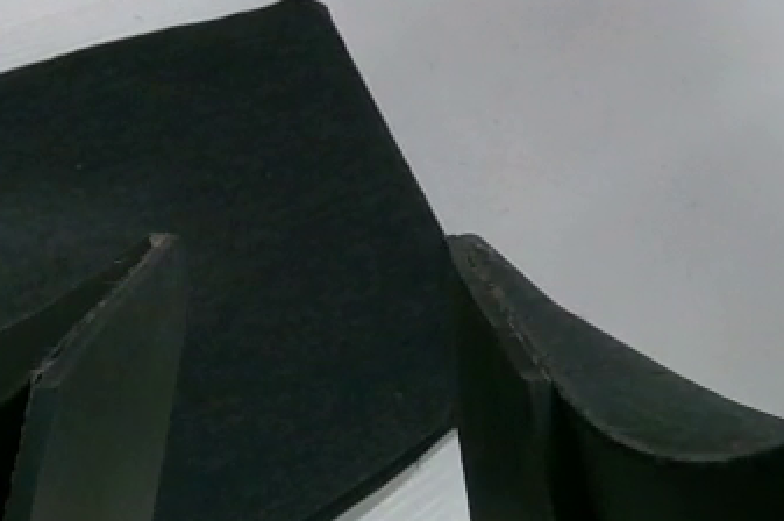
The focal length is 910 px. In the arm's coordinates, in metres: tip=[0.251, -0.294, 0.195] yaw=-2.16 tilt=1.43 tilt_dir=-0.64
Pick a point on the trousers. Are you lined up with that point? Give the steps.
Trousers: at (59, 184)
Going straight down, the gripper lands at: (169, 471)
Gap right in the image ≈ -0.048 m
Gap up in the image ≈ 0.082 m
Image right, in the arm's axes = (cos(yaw), sin(yaw)) = (cos(-2.16), sin(-2.16)) = (-0.556, -0.831)
Image up, in the arm's axes = (-sin(yaw), cos(yaw)) = (0.831, -0.556)
Move = gap right × image right + gap up × image up = -0.048 × (-0.556, -0.831) + 0.082 × (0.831, -0.556) = (0.095, -0.006) m
Goal = tip + move = (0.251, -0.294) + (0.095, -0.006) = (0.346, -0.300) m
Distance to move = √(0.095² + (-0.006)²) = 0.095 m
Lined up (within 0.02 m)? 0.095 ≥ 0.02, so no
